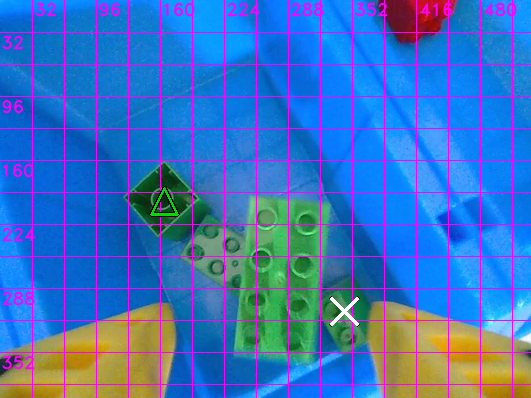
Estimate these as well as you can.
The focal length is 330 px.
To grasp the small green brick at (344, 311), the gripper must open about 28 mm.
